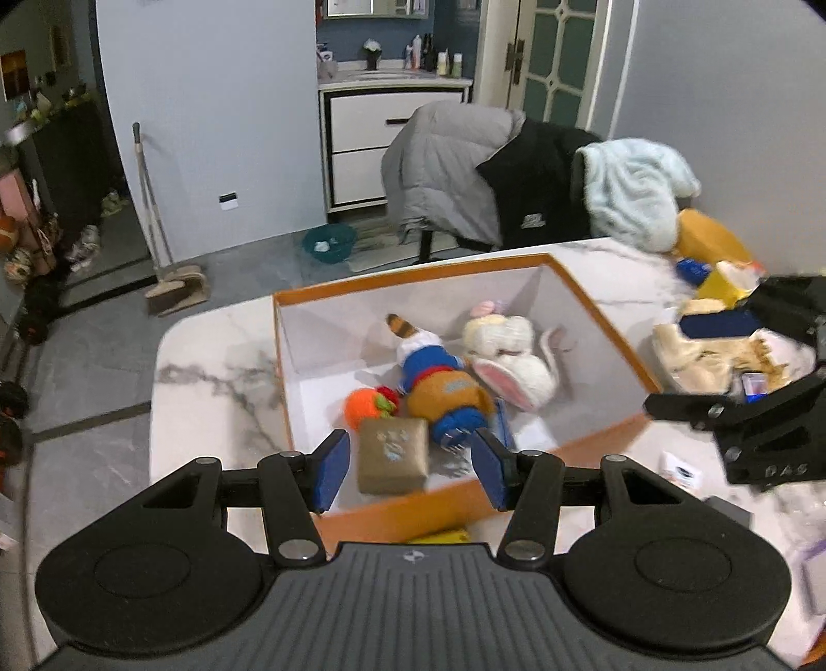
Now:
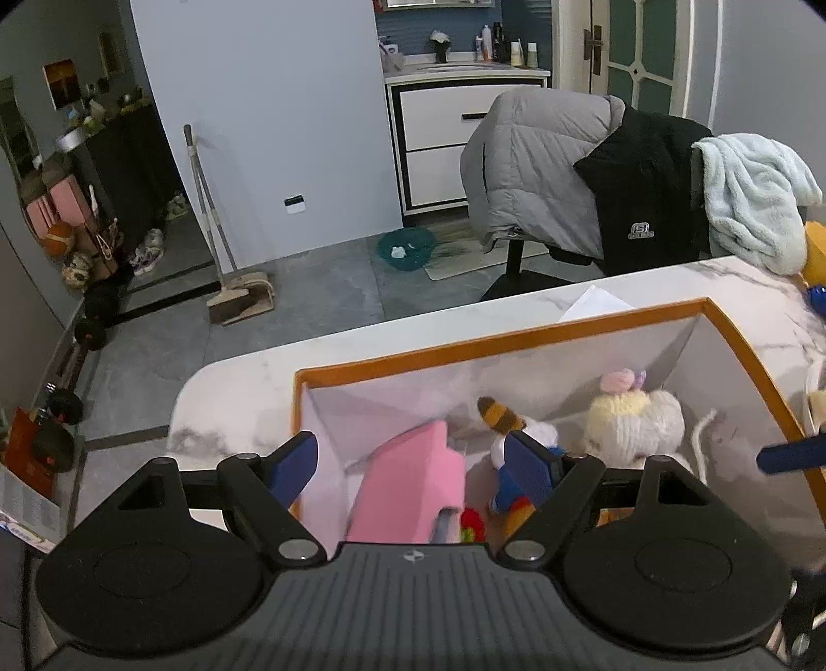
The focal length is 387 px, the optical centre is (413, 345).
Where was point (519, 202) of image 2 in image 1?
[429, 198]
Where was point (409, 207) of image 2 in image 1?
[333, 205]
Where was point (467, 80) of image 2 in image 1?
[394, 88]
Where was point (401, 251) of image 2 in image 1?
[325, 245]
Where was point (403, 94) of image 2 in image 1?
[334, 100]
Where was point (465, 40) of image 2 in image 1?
[397, 48]
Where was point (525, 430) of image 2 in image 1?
[419, 334]
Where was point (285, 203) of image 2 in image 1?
[220, 199]
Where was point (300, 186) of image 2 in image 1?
[234, 184]
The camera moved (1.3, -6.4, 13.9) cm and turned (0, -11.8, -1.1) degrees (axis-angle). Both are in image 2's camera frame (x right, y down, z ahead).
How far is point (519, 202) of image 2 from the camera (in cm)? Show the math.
Match in image 1: (429, 198)
Lens distortion: too large to triangulate
Depth: about 73.5 cm
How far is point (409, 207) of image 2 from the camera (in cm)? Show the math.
Match in image 1: (333, 205)
Lens distortion: too large to triangulate
Depth: about 178.9 cm
